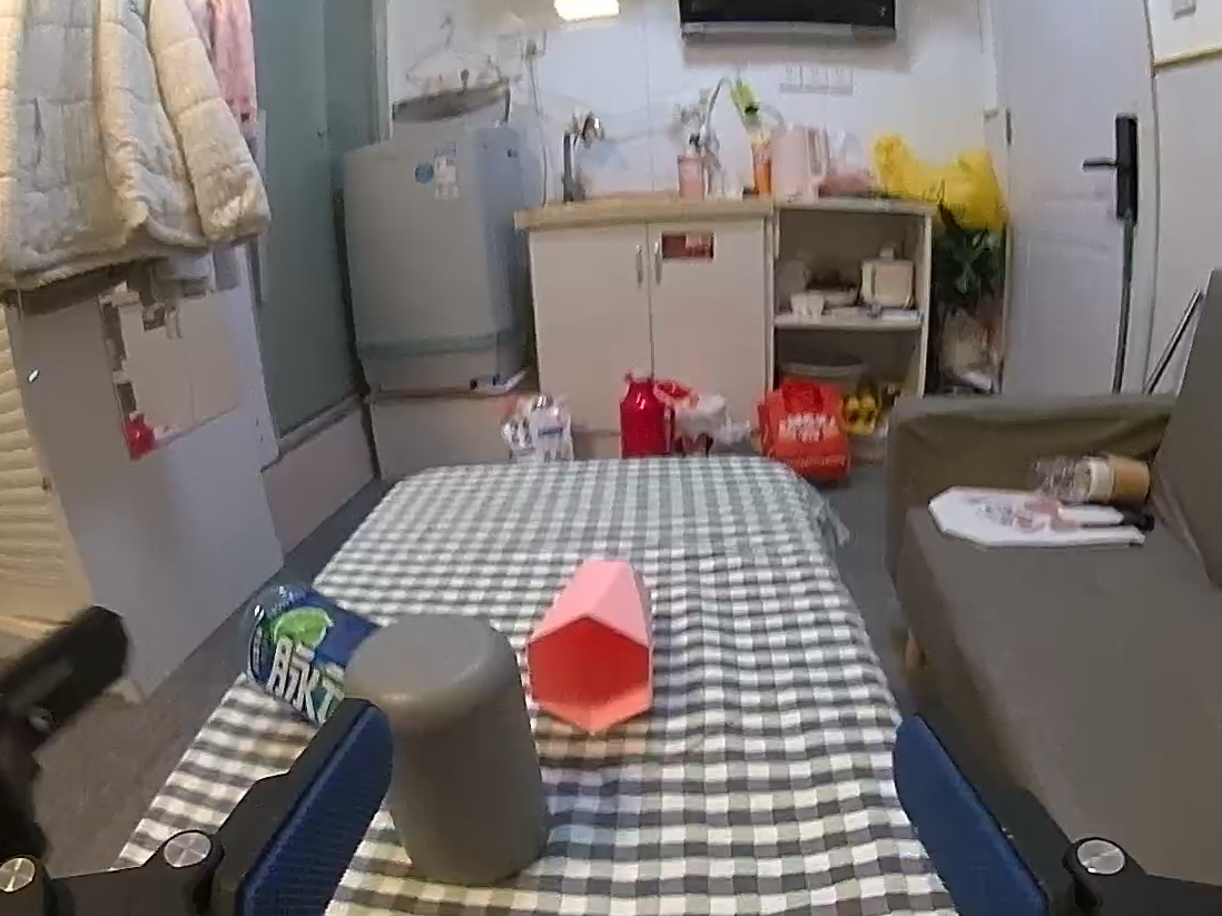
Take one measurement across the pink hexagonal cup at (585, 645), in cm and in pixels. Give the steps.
Actual span ≈ 6.0 cm
Edges: (528, 645), (650, 645)
Span in pixels = 650 - 528 = 122 px
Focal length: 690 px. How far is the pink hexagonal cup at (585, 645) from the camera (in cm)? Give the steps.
Depth = focal length · actual span / span in pixels = 690 · 6.0 / 122 = 33.9 cm
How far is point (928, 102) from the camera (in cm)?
189.3
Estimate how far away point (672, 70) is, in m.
1.966
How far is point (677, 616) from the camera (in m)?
0.441
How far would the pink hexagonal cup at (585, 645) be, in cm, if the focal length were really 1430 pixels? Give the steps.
Depth = focal length · actual span / span in pixels = 1430 · 6.0 / 122 = 70.3 cm
